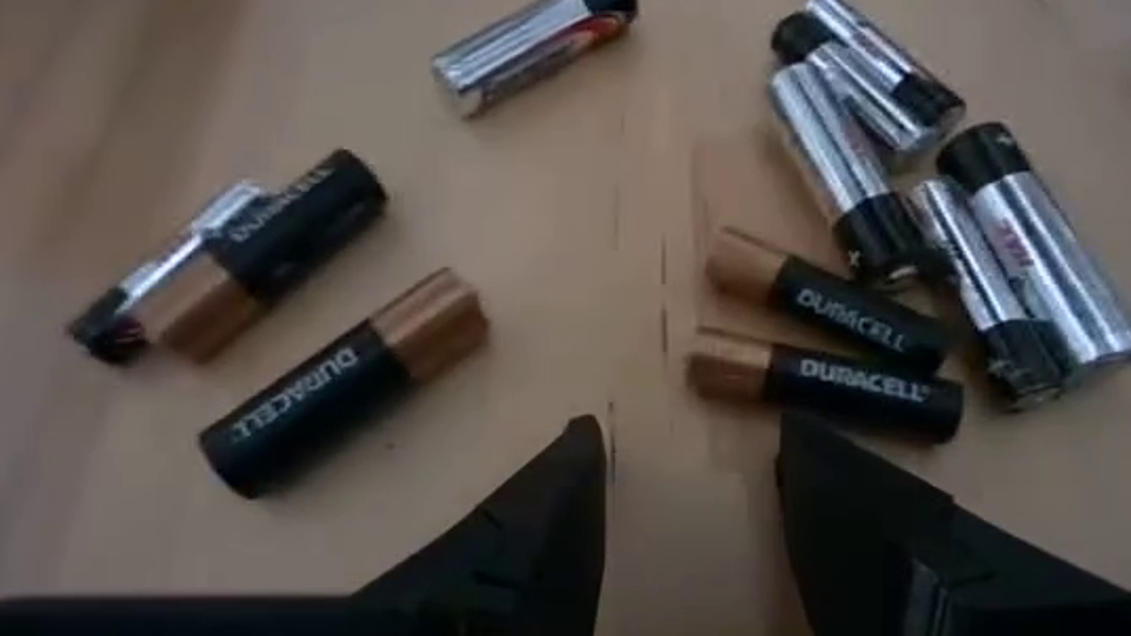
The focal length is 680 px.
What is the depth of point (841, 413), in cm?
11.0
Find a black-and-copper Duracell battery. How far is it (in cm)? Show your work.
Pixel: (264, 443)
Edge pixels: (220, 473), (476, 296)
Size in the image = √((476 - 220)² + (473 - 296)²) = 311 px
Actual size ≈ 4.8 cm
Depth = focal length · actual size / size in the image = 680 · 4.8 / 311 = 10.5 cm
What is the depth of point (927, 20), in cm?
15.9
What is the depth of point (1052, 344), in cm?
10.7
